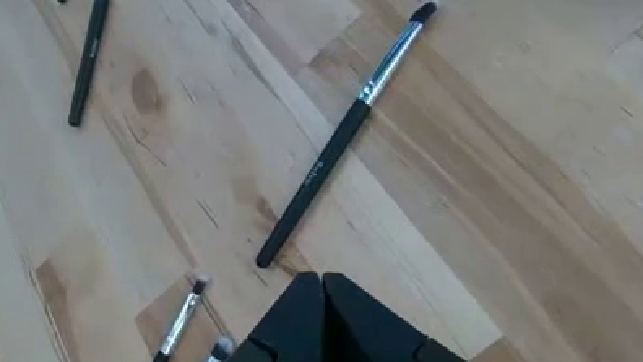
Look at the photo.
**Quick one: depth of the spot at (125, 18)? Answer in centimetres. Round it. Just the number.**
30

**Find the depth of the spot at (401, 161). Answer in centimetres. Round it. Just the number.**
22

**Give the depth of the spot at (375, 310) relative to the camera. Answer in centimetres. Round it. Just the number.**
9

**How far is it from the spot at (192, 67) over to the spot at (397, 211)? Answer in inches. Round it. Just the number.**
5

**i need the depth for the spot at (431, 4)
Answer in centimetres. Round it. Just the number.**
23

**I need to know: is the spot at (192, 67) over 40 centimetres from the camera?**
No

